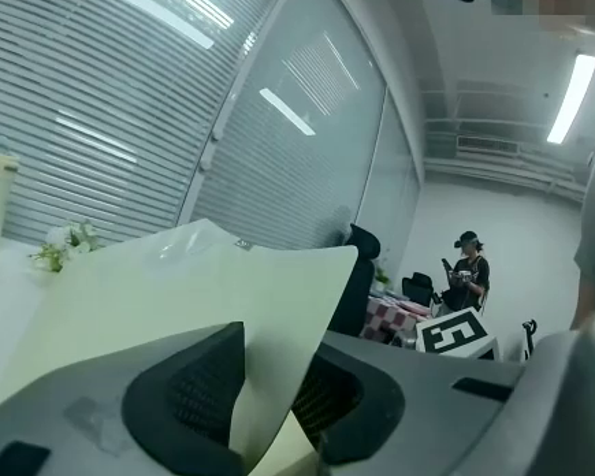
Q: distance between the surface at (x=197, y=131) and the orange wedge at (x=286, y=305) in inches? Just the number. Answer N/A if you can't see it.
N/A
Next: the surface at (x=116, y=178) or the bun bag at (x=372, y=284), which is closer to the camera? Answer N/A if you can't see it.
N/A
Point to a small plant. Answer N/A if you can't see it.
(x=66, y=240)
